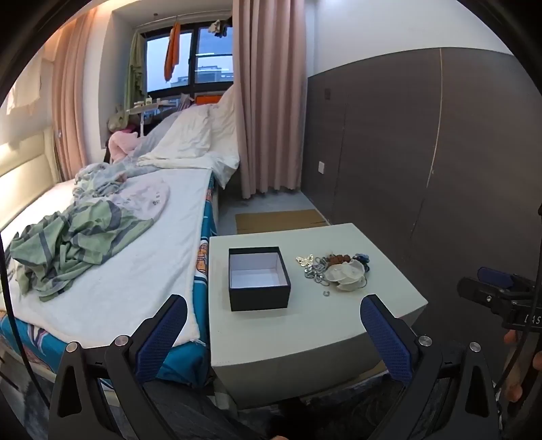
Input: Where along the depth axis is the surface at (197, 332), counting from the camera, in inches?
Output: Its depth is about 12 inches.
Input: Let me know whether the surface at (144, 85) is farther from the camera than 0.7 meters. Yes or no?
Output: yes
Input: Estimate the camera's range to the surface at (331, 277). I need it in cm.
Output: Estimated at 41 centimeters.
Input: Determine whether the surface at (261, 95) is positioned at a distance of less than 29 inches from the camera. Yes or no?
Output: no
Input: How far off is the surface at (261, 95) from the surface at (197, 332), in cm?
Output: Around 177 centimeters, point to point.
